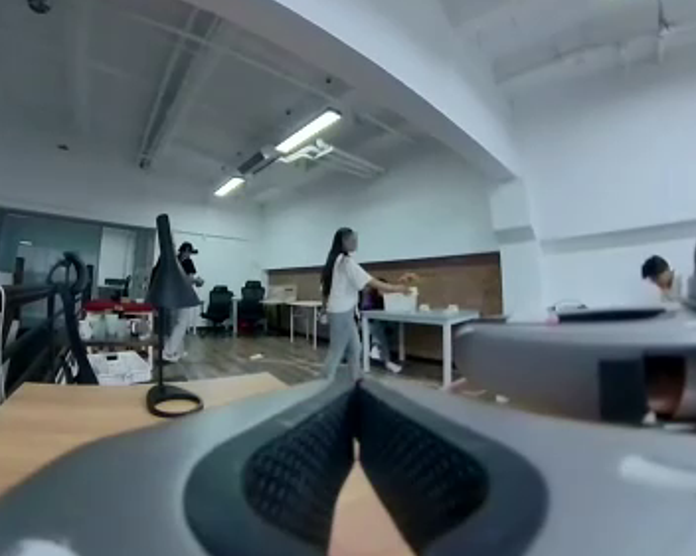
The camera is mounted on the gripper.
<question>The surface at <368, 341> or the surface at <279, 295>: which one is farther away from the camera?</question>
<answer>The surface at <279, 295> is the farther one.</answer>
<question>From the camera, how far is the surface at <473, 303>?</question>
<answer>The surface at <473, 303> sits about 3.28 meters away.</answer>
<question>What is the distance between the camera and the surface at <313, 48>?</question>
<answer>The camera is 1.08 meters from the surface at <313, 48>.</answer>
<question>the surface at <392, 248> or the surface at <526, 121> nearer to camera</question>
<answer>Looks like the surface at <526, 121>.</answer>
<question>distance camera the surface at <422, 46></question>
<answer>1.53 meters or so.</answer>
